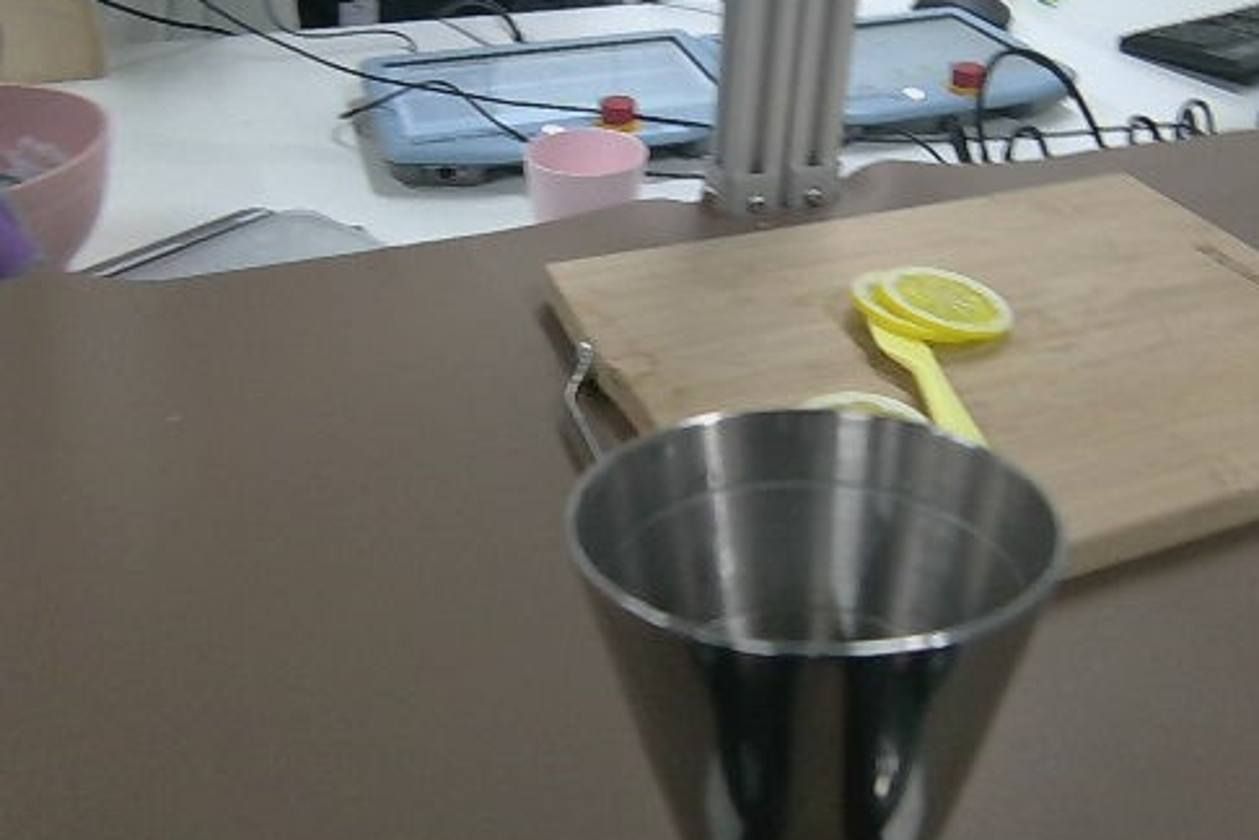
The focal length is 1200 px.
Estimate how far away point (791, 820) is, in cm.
11.4
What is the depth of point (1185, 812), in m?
0.323
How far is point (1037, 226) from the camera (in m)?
0.594
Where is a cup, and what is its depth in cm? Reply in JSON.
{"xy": [586, 167], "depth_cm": 78.1}
